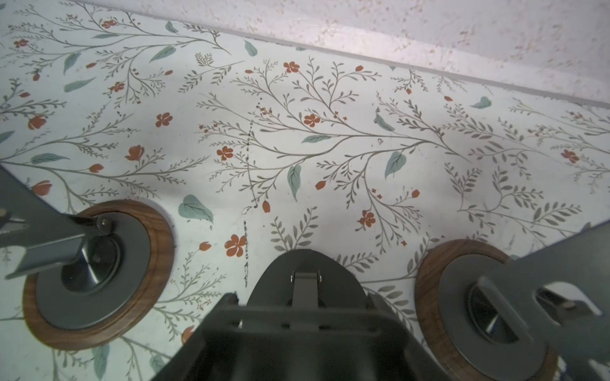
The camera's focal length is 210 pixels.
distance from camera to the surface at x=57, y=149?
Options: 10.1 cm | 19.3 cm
19.3 cm

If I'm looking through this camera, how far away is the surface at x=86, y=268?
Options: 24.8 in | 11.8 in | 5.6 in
5.6 in

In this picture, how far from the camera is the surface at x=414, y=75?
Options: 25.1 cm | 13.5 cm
25.1 cm

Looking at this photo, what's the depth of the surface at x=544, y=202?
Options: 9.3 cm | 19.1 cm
19.1 cm

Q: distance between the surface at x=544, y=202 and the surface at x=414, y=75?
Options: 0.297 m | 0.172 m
0.172 m

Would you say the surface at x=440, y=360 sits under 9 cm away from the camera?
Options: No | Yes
No

